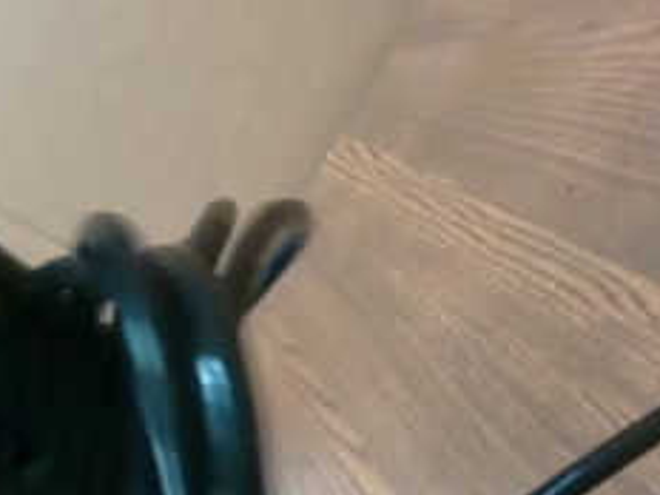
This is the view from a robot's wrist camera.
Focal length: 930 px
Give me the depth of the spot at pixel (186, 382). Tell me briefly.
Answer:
The spot at pixel (186, 382) sits 8.3 cm from the camera.
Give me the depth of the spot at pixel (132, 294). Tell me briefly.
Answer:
The spot at pixel (132, 294) sits 8.9 cm from the camera.
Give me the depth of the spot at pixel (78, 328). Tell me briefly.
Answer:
The spot at pixel (78, 328) sits 11.0 cm from the camera.
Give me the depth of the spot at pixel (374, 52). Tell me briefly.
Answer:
The spot at pixel (374, 52) sits 89.6 cm from the camera.
